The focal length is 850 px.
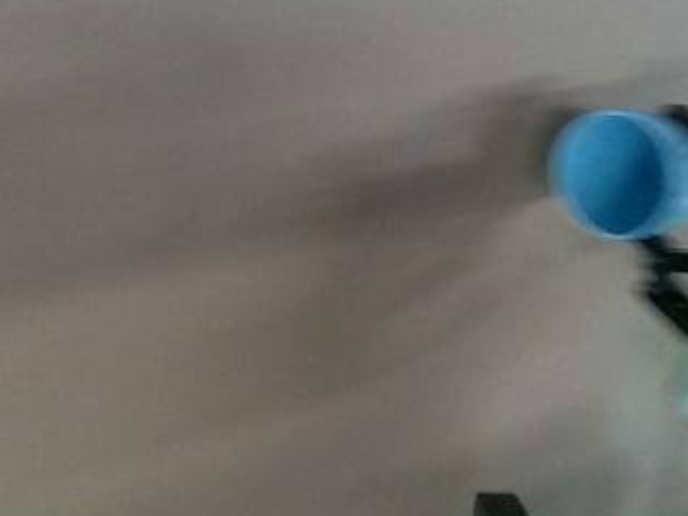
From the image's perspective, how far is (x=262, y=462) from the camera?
601 millimetres

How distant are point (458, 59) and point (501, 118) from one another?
0.064m

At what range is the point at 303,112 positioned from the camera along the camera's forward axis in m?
0.472

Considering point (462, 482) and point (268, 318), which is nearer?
point (268, 318)

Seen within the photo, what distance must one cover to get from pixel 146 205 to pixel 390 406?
280 millimetres

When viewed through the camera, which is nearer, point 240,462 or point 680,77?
point 240,462

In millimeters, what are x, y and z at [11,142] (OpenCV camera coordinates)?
(-160, -55, 392)

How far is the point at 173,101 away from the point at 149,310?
0.418 feet

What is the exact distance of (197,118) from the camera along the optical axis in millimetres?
438

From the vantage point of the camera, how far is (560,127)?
59.5cm

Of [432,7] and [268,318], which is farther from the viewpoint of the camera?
[268,318]

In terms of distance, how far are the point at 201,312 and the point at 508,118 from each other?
9.33 inches

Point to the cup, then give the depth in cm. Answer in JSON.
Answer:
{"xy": [634, 170], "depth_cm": 53.4}

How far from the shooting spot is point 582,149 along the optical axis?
540 millimetres

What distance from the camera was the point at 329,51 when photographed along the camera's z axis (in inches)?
18.19

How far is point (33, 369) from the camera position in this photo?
462mm

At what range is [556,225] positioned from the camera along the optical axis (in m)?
0.642

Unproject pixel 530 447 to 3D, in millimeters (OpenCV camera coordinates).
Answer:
(166, 170, 784)
